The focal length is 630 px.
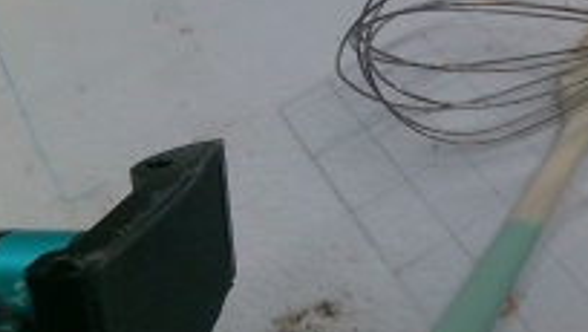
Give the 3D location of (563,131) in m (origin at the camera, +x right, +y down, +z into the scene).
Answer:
(0.083, -0.011, 0.183)

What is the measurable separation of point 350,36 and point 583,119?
88mm

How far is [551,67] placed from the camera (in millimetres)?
203

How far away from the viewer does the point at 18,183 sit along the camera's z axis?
0.214 meters

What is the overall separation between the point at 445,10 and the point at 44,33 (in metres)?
0.149

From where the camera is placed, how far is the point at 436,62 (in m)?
0.213

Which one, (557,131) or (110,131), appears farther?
(110,131)

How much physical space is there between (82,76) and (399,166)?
0.118 m

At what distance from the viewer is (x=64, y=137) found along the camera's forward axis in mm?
221

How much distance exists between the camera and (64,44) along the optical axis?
24.6 centimetres

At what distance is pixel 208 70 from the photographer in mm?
227

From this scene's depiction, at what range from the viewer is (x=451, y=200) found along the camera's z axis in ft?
0.598

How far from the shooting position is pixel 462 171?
187 mm

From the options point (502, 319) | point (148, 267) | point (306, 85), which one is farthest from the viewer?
point (306, 85)

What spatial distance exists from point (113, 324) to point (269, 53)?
0.546ft

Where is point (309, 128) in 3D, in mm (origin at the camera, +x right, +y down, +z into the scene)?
(6, -12, 206)

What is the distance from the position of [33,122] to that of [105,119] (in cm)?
2.4

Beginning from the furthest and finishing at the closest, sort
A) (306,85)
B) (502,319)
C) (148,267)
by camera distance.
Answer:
(306,85)
(502,319)
(148,267)

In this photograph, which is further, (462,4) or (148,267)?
(462,4)

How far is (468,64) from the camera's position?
0.210 m

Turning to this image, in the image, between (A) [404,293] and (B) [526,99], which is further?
(B) [526,99]

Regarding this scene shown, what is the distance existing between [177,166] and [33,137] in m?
0.143

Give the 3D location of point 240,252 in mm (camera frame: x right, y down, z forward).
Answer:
(-14, 25, 186)
